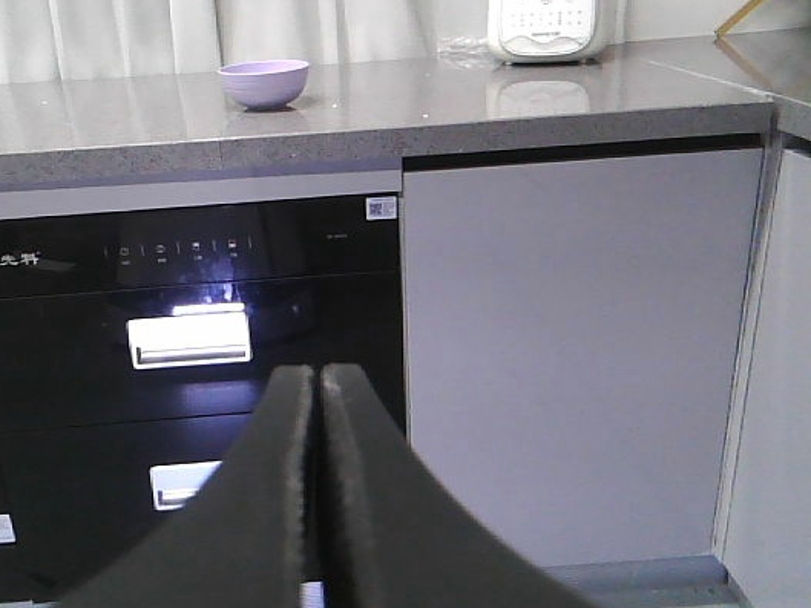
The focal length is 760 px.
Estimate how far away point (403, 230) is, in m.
1.00
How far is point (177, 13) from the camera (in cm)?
149.3
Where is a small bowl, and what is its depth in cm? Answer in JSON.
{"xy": [270, 83], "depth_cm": 104.4}
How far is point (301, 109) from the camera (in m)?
1.07
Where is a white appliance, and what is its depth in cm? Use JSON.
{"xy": [551, 6], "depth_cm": 124.1}
